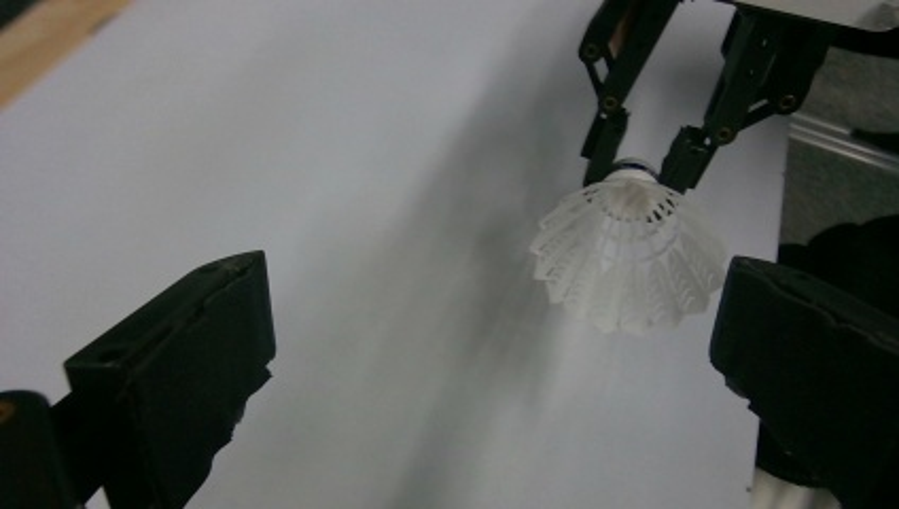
**Question:** How far from the camera would you say the white plastic shuttlecock seen at (628, 249) is (centimeters)? Leave out the unit.
**Answer:** 19.7

**Question:** Set the gripper width for the white plastic shuttlecock seen at (628, 249): how wide is it (centimeters)? Leave out the unit.
**Answer:** 6.7

